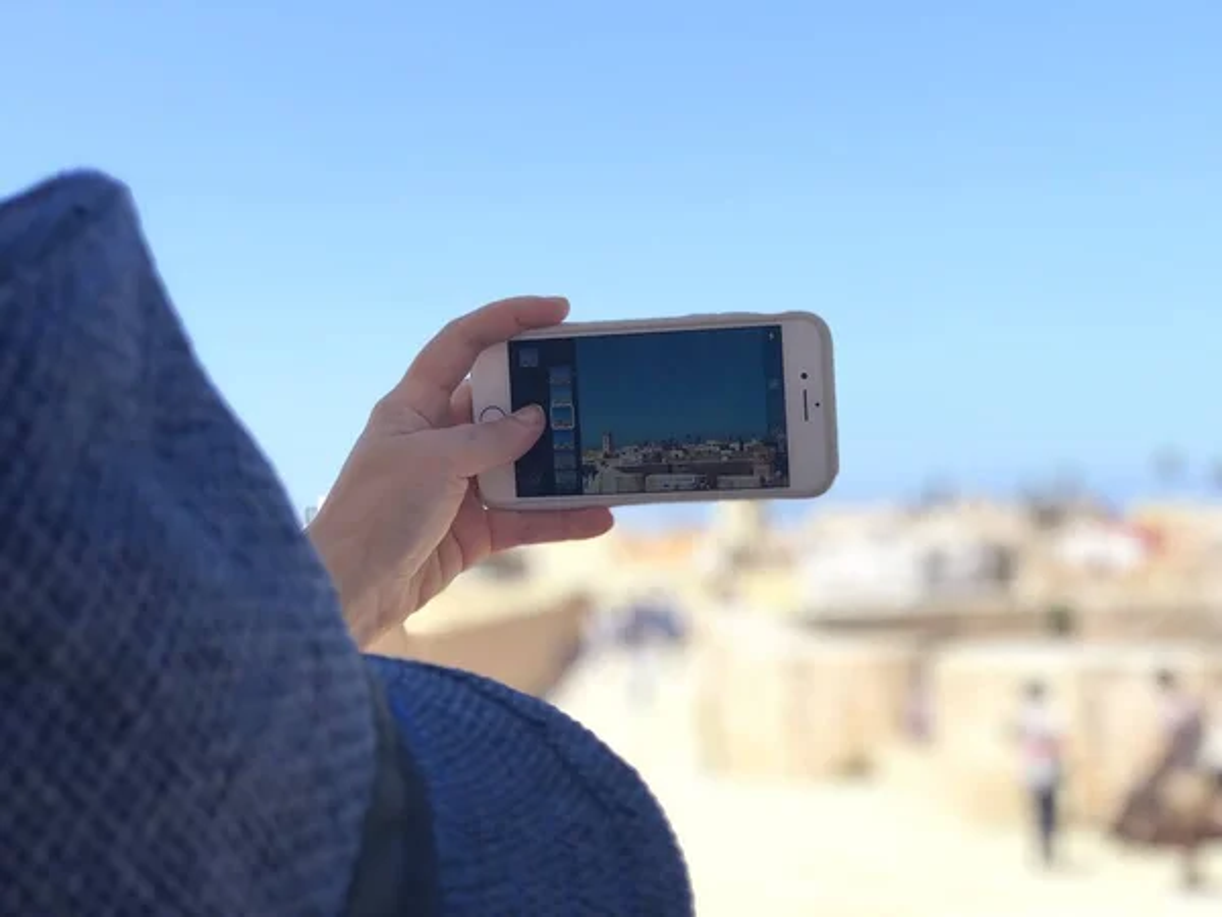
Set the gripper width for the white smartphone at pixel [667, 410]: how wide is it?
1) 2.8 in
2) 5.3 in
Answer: 1
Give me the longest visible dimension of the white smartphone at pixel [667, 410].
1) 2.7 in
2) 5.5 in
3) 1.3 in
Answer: 2
